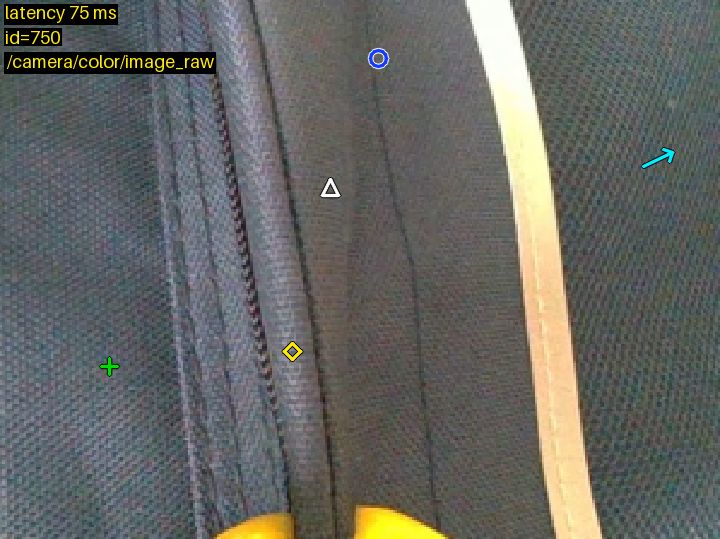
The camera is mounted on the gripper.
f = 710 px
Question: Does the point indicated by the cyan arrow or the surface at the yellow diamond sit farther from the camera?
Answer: Farther: the point indicated by the cyan arrow

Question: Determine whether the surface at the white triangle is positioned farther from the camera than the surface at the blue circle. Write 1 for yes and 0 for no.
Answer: 0

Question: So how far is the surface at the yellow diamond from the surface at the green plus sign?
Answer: It's about 3.3 cm.

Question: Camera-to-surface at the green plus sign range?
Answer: About 10.0 cm.

